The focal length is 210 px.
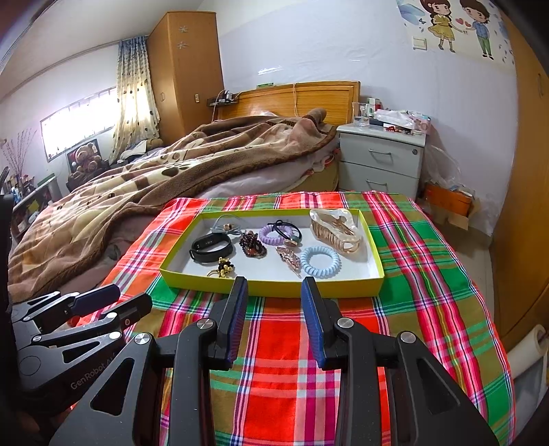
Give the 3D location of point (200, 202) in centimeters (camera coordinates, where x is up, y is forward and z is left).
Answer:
(6.5, 47.0, 16.8)

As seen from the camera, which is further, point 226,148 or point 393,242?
point 226,148

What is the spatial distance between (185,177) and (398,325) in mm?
645

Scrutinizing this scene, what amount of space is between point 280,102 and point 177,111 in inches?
40.65

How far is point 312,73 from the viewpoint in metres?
1.23

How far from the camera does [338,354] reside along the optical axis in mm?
65

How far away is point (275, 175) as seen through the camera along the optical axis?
0.71 metres

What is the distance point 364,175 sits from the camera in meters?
0.88

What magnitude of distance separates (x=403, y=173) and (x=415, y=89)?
2.195ft

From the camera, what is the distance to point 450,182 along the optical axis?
31.69 inches

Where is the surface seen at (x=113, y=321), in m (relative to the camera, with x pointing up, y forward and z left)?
(-0.058, 0.097, 0.102)

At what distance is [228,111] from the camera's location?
1.82m

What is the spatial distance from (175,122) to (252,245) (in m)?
2.10

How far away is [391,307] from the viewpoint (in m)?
0.20

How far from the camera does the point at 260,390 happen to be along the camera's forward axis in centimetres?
15.0

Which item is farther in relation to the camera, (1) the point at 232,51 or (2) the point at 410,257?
(1) the point at 232,51

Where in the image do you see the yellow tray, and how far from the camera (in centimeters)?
(275, 289), 22.9 centimeters

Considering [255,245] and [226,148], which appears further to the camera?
[226,148]
